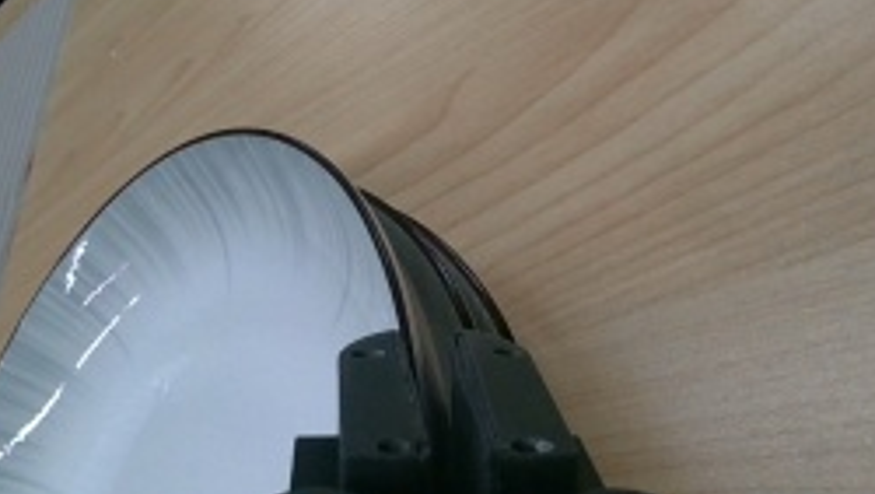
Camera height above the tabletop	5 inches
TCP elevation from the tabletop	2 inches
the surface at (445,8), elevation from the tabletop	0 inches
